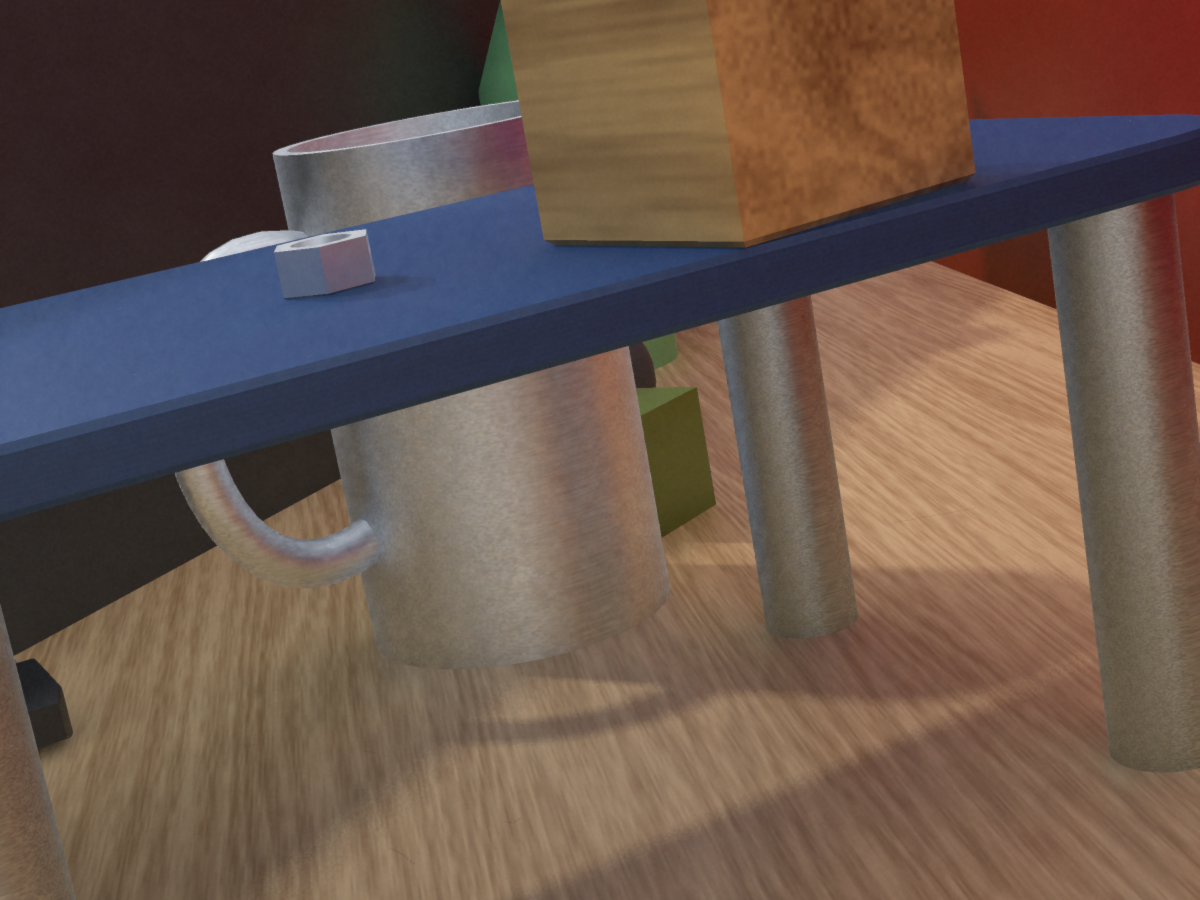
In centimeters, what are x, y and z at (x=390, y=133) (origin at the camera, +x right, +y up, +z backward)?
(-4.6, 7.0, -43.8)

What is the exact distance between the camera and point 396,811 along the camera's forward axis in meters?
0.342

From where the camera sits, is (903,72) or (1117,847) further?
(1117,847)

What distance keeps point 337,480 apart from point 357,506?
176mm

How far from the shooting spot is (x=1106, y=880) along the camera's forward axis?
0.905ft

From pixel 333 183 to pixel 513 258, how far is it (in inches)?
4.66

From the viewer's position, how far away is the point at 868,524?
45.5 centimetres

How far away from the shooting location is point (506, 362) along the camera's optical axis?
0.235 metres

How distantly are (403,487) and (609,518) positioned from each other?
0.140 feet

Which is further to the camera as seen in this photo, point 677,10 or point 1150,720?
point 1150,720

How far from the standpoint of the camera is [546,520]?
0.399 m

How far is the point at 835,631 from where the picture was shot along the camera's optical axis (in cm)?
39.0

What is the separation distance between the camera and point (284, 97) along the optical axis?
0.572 metres

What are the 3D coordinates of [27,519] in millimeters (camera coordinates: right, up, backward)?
(-137, -17, -476)

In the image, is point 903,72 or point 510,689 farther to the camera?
point 510,689

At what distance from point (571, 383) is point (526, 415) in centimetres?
1.2

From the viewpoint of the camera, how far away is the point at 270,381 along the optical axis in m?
0.221

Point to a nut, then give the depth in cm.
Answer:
[325, 264], 27.2 cm
